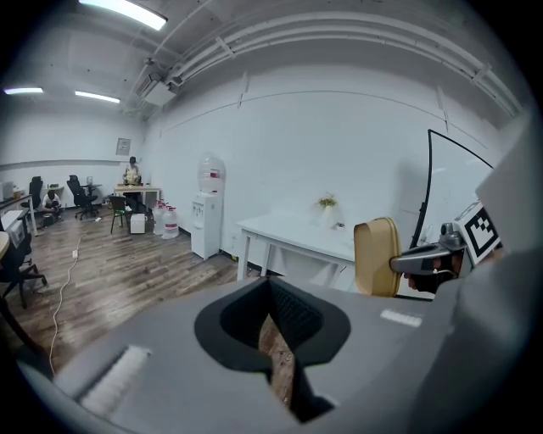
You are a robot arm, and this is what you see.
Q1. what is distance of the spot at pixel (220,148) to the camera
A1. 1.56 metres.

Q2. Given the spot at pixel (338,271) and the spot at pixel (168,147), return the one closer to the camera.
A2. The spot at pixel (338,271).

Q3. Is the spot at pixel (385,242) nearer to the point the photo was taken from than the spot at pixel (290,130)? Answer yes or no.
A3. Yes.

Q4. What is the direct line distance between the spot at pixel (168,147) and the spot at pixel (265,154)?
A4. 2.45 metres.

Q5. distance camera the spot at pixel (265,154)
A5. 1.32 metres.

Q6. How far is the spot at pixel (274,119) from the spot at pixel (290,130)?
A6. 0.25 metres.

